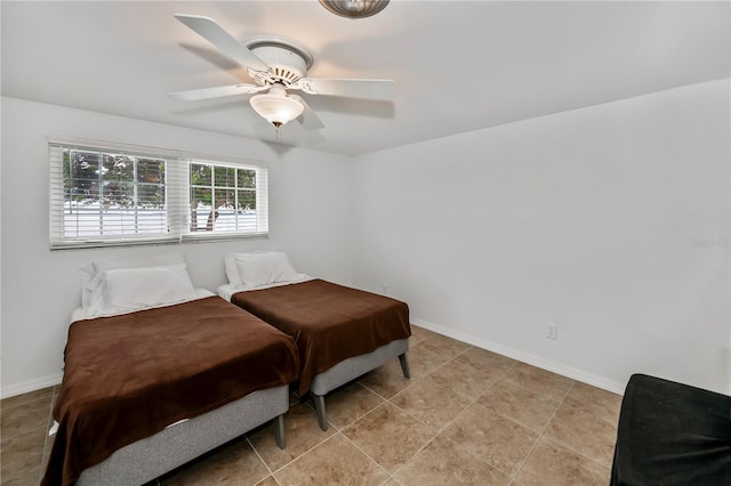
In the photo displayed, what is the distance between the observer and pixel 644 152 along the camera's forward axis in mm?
2191

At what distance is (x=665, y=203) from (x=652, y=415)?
1.72 meters

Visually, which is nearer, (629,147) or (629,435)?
(629,435)

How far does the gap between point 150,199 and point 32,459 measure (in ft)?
6.66

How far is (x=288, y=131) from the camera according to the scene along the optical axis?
10.7 ft

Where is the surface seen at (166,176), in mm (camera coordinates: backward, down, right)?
(-2961, -657, -1960)

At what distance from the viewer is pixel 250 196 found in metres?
3.60

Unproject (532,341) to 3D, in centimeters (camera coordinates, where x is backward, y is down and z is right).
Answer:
(-280, 92, 155)

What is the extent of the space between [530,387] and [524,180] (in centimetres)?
179

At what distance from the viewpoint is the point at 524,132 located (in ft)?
9.07

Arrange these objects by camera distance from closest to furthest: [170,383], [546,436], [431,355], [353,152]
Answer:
[170,383], [546,436], [431,355], [353,152]

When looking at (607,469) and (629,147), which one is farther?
(629,147)

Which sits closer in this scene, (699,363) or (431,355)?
(699,363)

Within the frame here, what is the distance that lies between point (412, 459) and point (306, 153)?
3.50 metres

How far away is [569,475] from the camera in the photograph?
5.30ft

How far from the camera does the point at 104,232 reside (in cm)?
265

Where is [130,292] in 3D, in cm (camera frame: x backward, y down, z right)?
(-240, 40, -187)

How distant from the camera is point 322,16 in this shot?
4.43 feet

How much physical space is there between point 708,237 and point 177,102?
394 cm

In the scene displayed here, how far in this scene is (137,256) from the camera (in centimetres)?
280

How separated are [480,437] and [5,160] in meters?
3.87

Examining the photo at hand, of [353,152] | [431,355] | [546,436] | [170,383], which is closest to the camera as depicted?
[170,383]

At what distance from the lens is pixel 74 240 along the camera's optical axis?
8.24 feet
